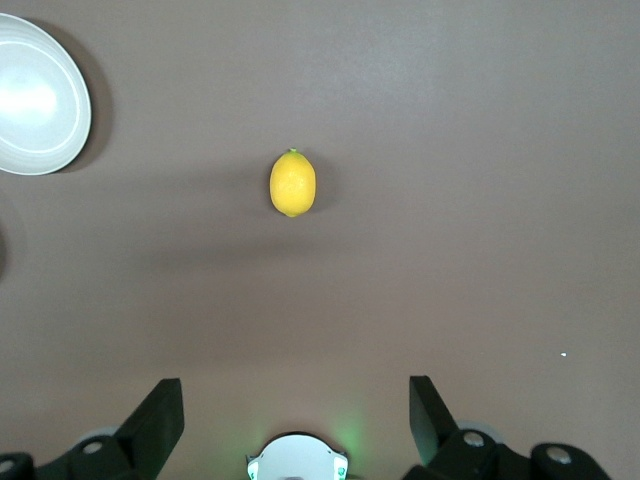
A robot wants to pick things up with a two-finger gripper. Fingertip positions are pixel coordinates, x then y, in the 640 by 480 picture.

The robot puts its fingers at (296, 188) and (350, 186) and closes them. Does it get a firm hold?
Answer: No

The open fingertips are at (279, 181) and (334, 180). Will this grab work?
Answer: No

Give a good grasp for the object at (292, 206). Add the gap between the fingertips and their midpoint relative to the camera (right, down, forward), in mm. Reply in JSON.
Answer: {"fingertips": [[263, 183], [322, 184]], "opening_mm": 80, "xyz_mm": [-40, -79, 527]}

